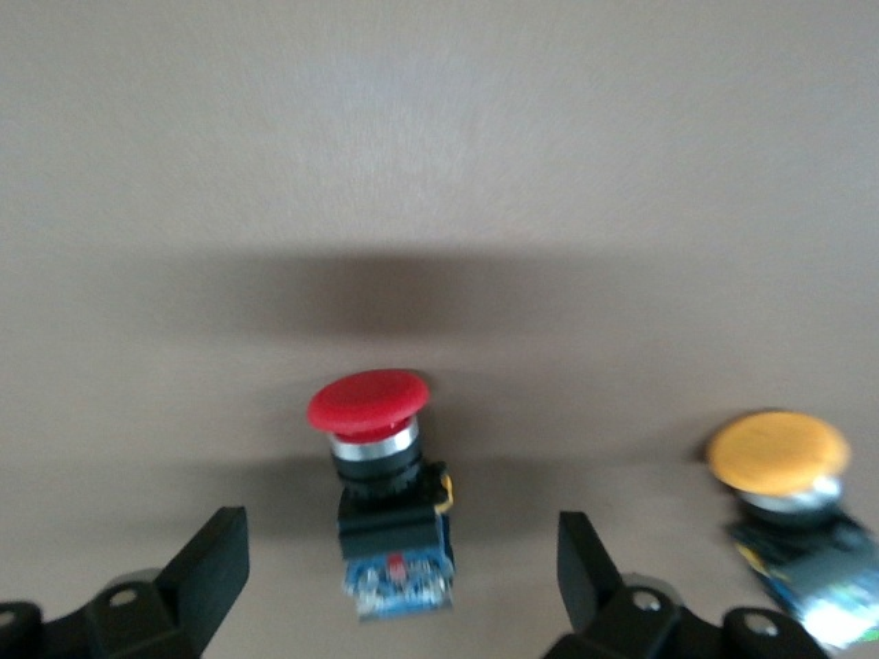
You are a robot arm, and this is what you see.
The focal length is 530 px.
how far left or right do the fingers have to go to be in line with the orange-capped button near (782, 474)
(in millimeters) It comes to 121 millimetres to the right.
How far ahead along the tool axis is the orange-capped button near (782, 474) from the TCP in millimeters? Approx. 7 millimetres.
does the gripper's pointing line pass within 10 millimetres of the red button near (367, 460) no
